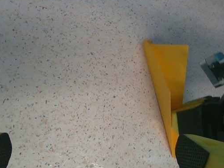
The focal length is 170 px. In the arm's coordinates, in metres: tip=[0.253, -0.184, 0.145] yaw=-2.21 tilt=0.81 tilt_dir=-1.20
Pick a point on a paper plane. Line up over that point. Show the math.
Paper plane: at (168, 72)
Going straight down, the gripper lands at: (38, 125)
Gap right in the picture ~ 0.209 m
Gap up in the picture ~ 0.083 m
Picture right, in the arm's axes = (cos(yaw), sin(yaw)) = (cos(-2.21), sin(-2.21)) = (-0.597, -0.803)
Picture up, in the arm's axes = (-sin(yaw), cos(yaw)) = (0.803, -0.597)
Move = gap right * picture right + gap up * picture up = 0.209 * (-0.597, -0.803) + 0.083 * (0.803, -0.597) = (-0.058, -0.217) m
Goal = tip + move = (0.253, -0.184) + (-0.058, -0.217) = (0.195, -0.401) m
Distance to move = sqrt((-0.058)**2 + (-0.217)**2) = 0.225 m
Lined up before moving (within 0.02 m)? 0.225 >= 0.02, so no
